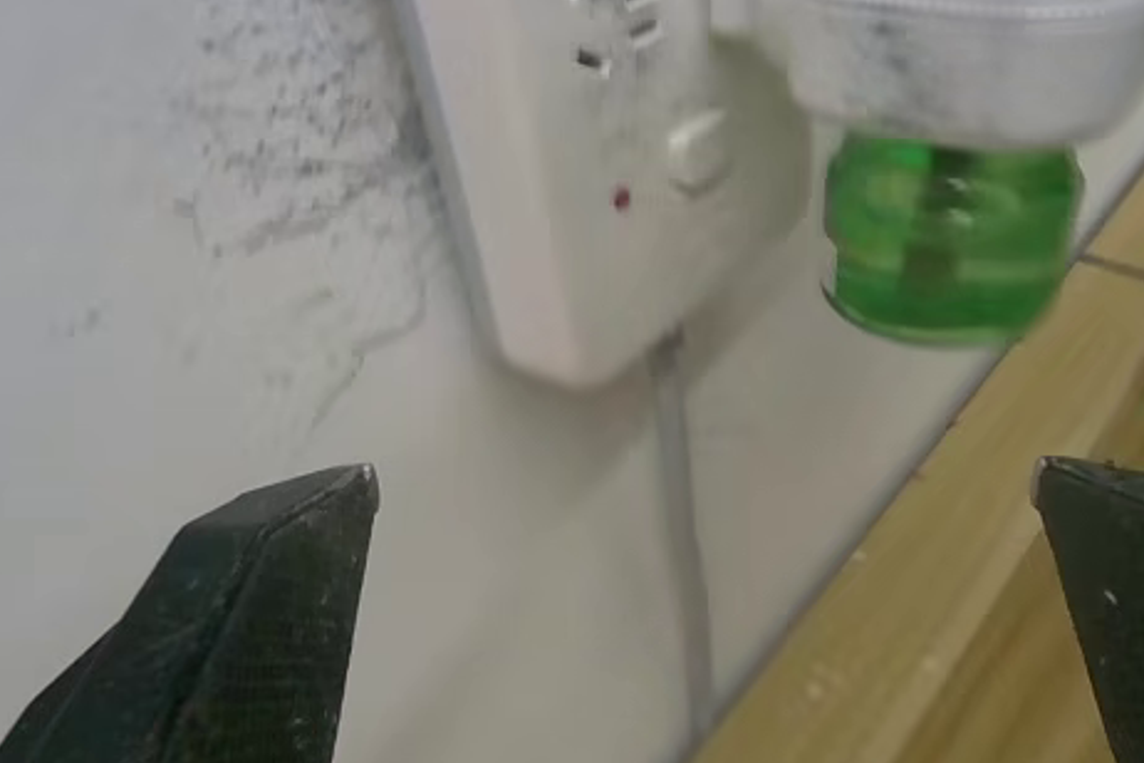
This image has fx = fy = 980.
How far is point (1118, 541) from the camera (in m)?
0.086
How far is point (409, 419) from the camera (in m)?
0.183
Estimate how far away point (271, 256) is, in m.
0.153
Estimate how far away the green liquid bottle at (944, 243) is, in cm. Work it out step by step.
True size ~ 4.4 cm
Opposite edges: (829, 236), (1069, 252)
Apparent size = sqrt((1069 - 829)**2 + (252 - 236)**2) = 241 px
Depth = focal length * true size / apparent size = 980 * 4.4 / 241 = 17.9 cm
